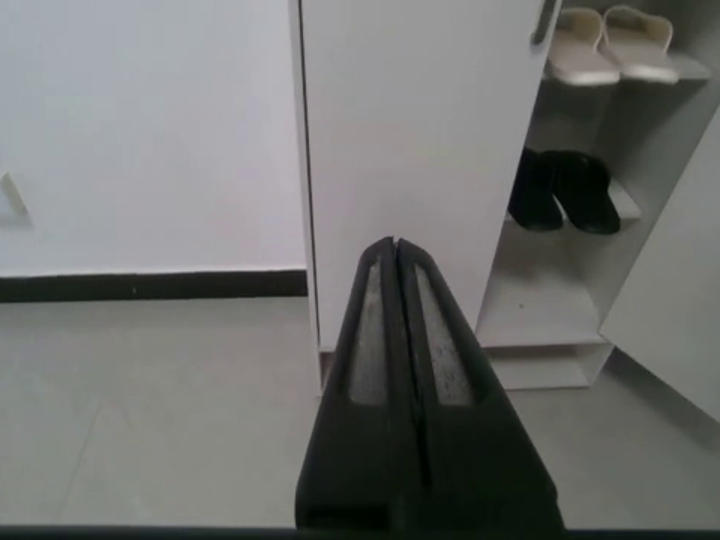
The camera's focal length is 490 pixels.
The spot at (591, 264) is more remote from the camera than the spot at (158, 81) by 12.6 centimetres.
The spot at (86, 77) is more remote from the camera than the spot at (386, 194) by 15.9 centimetres.
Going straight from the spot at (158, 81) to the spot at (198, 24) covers 11.6 centimetres.
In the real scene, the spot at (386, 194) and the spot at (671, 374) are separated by 54.8 centimetres, point to point.
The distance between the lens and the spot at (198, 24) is 73.0 centimetres.
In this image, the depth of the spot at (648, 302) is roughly 75.6 centimetres.
